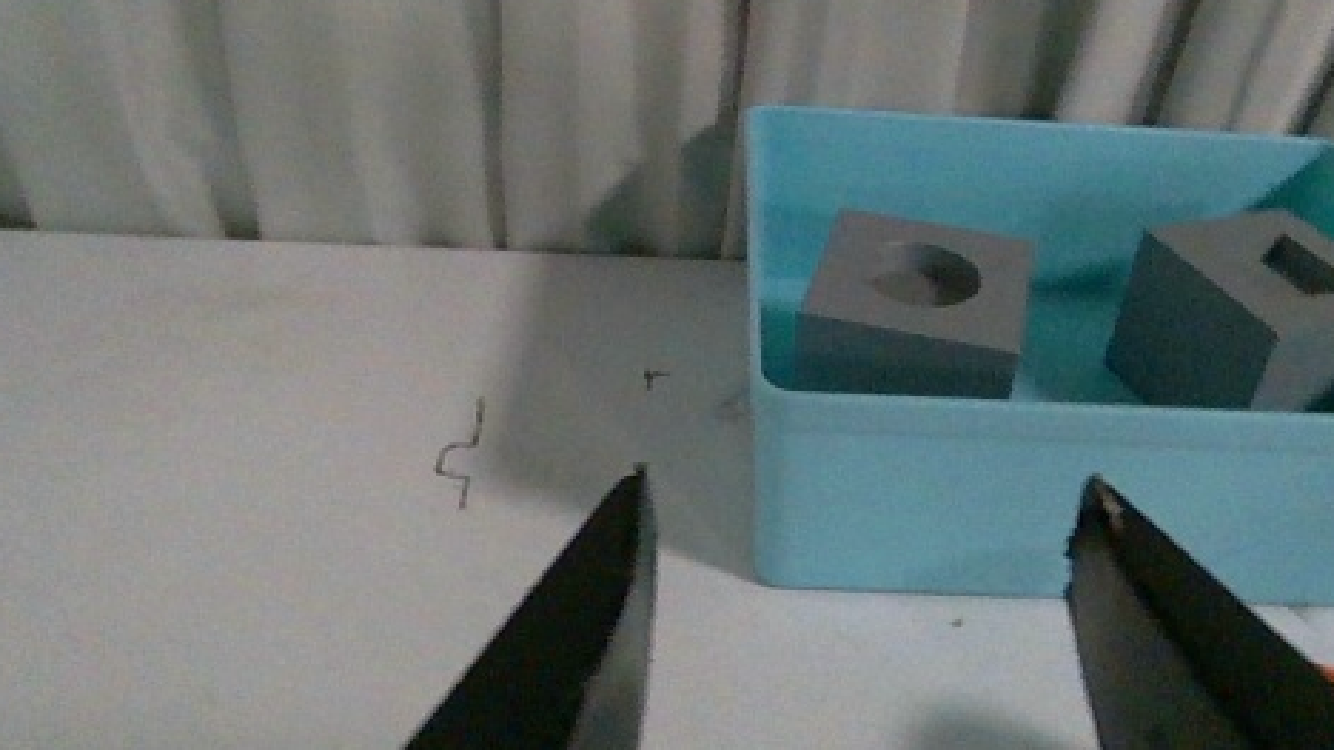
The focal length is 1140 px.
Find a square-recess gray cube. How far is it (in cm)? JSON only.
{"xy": [919, 303], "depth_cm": 47.5}
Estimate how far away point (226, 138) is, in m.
0.605
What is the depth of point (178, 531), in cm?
45.0
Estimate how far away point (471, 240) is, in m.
0.639
